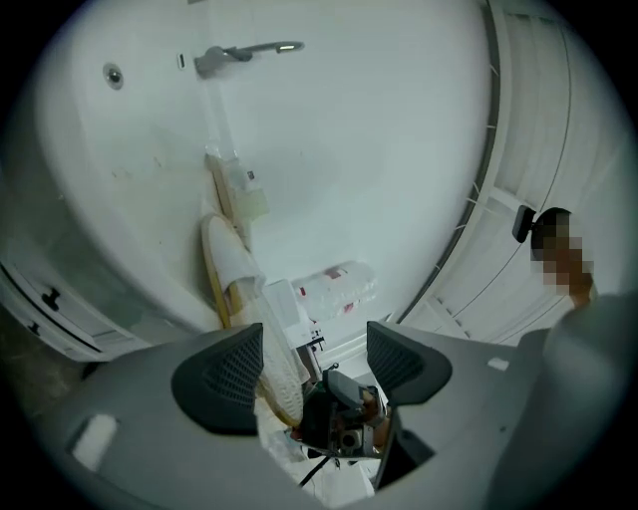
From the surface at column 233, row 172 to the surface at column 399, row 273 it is 1.394 m.
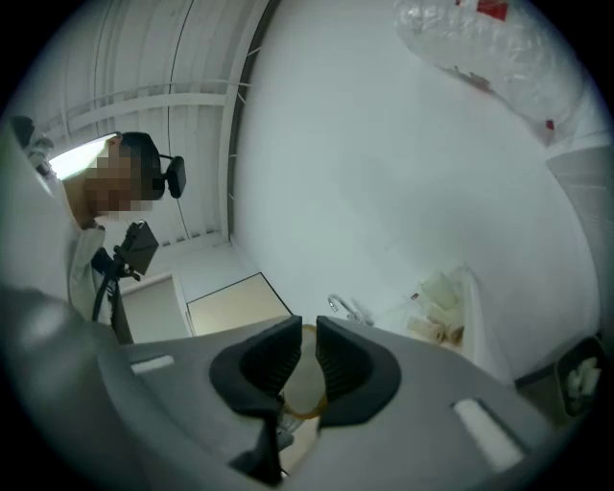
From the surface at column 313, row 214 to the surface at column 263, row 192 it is 0.565 m.
